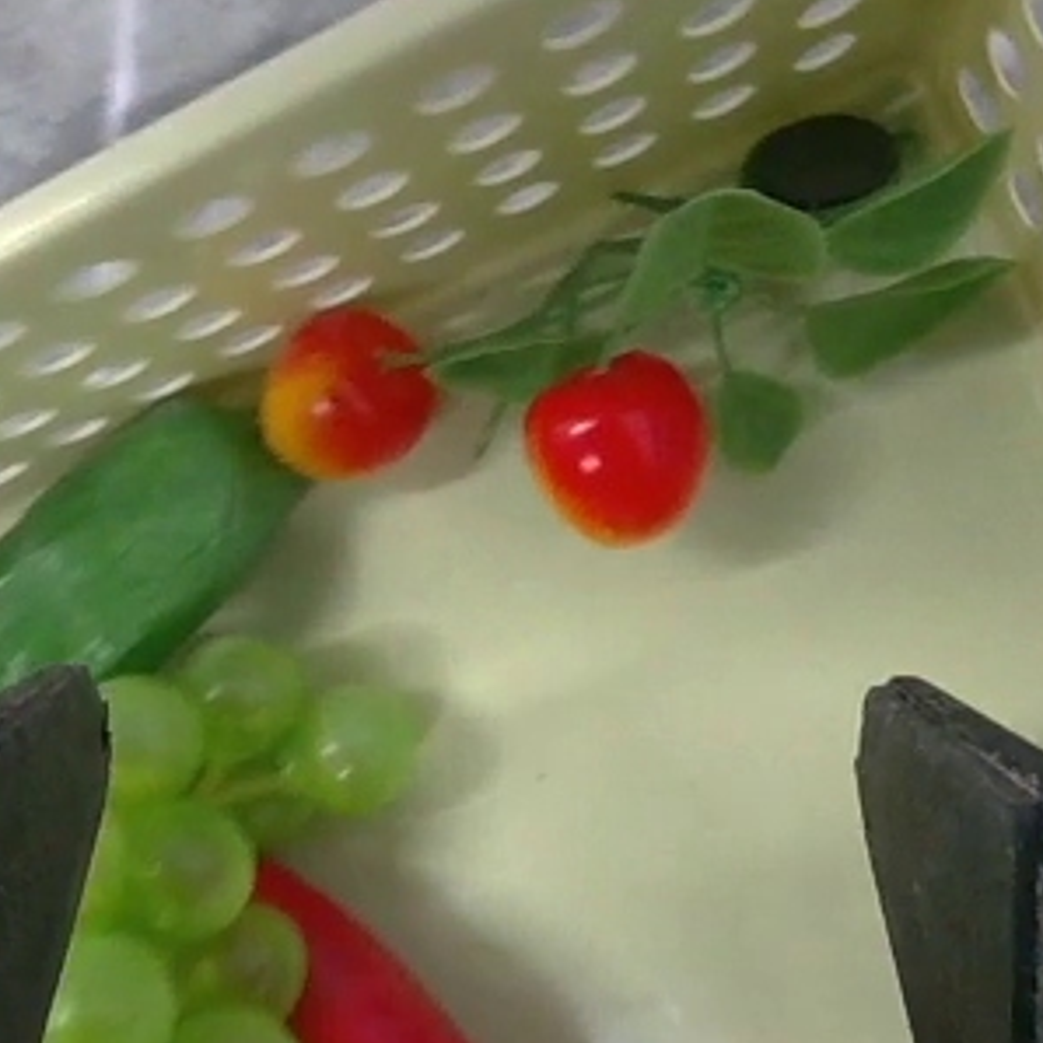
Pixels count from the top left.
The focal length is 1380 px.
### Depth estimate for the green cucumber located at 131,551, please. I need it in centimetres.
19.1 centimetres

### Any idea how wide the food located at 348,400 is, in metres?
0.024 metres

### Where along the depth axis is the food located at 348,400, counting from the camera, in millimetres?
196 millimetres

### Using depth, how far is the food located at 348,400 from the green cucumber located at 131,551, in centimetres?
3.7 centimetres

